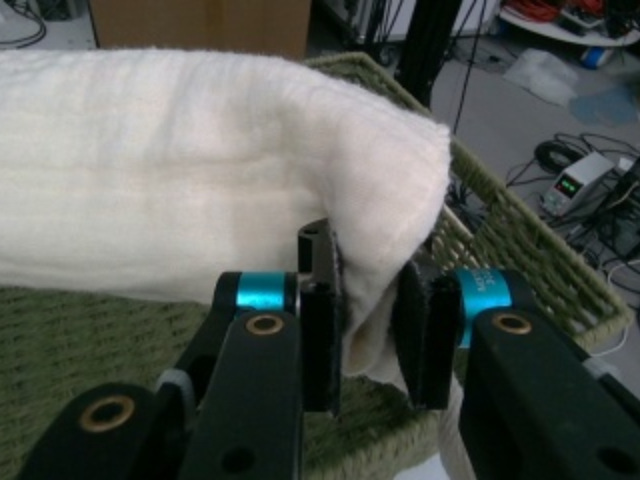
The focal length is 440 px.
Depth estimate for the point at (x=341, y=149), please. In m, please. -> I'd say 0.101m.
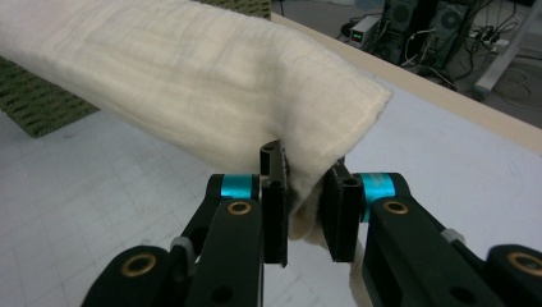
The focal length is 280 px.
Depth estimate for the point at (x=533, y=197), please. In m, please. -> I'd say 0.246m.
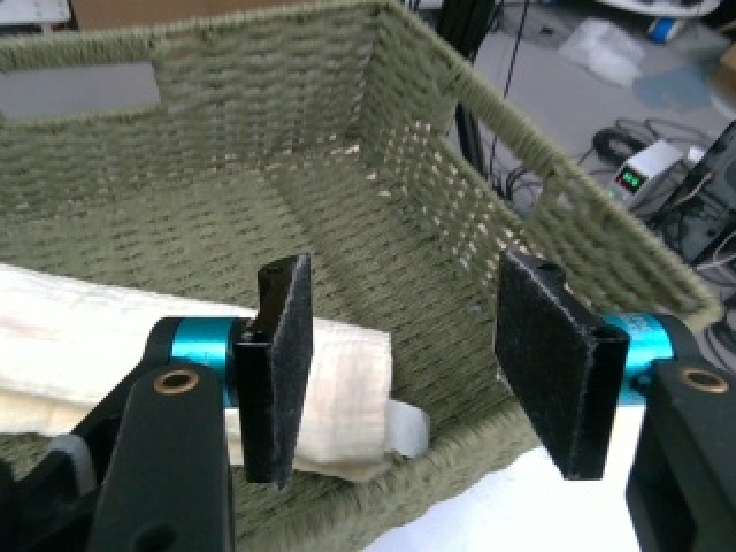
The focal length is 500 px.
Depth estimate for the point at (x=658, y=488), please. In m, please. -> I'd say 0.070m.
